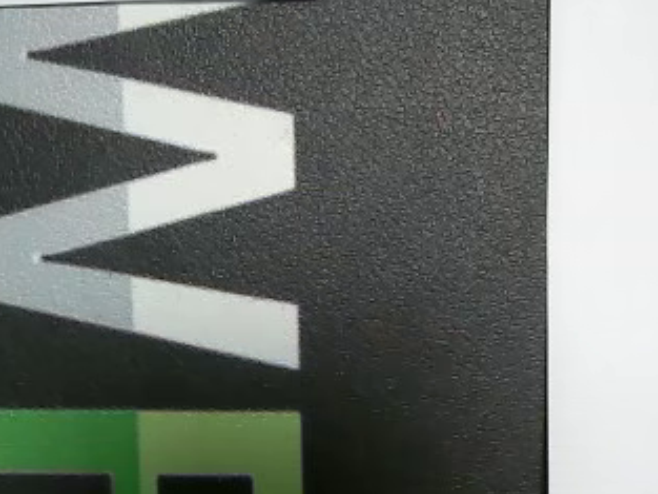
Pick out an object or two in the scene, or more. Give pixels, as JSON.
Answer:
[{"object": "dark mat", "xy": [419, 190]}]

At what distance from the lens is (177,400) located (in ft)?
0.34

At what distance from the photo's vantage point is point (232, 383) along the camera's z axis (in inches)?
4.05

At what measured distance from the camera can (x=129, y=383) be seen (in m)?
0.10

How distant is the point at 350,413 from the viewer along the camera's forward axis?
0.333 ft

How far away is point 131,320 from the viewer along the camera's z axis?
0.10m

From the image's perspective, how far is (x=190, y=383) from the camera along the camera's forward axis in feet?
0.34
